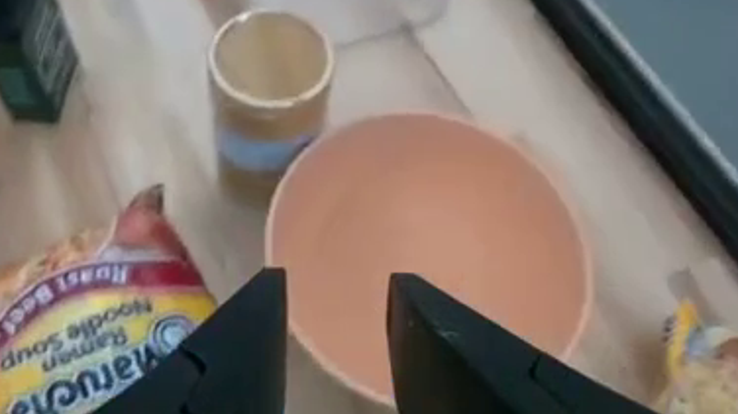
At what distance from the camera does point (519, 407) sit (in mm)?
65

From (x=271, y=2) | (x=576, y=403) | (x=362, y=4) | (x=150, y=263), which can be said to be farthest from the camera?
(x=271, y=2)

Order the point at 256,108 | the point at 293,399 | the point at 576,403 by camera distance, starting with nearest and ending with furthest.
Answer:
the point at 576,403 < the point at 256,108 < the point at 293,399

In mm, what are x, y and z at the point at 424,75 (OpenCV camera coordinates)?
(36, -90, 440)

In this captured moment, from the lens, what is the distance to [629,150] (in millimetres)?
438

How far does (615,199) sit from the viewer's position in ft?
1.37

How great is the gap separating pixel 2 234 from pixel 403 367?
323 mm

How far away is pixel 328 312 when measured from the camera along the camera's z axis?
0.33 m

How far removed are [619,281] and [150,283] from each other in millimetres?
267

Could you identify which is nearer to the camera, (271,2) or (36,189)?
(36,189)

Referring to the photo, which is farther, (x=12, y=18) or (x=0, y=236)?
(x=0, y=236)

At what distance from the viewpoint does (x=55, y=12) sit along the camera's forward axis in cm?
35.5

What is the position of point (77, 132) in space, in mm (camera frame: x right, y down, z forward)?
(-182, -47, 376)

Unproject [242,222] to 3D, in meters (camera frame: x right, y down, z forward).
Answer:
(-0.075, 0.009, 0.368)

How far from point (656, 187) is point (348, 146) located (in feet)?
0.71

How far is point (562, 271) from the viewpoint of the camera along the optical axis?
12.43 inches

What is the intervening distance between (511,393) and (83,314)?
254 mm

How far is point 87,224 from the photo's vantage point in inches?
13.78

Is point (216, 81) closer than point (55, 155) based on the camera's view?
Yes

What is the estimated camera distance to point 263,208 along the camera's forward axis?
0.36 m

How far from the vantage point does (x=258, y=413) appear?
0.226ft

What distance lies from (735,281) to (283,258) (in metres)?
0.28

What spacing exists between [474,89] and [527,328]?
18.6 cm
